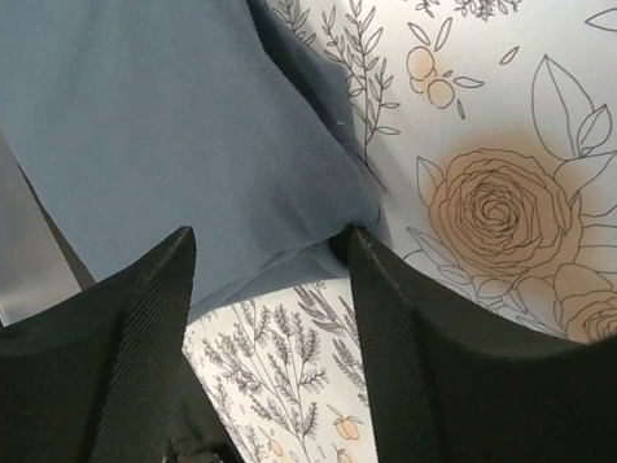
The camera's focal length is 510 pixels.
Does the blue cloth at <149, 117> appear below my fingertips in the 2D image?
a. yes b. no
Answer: b.
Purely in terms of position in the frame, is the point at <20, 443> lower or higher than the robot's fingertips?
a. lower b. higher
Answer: a.
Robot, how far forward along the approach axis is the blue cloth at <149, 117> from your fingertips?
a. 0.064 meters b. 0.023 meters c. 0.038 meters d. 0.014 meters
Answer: a.
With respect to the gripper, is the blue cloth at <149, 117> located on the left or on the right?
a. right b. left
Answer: b.
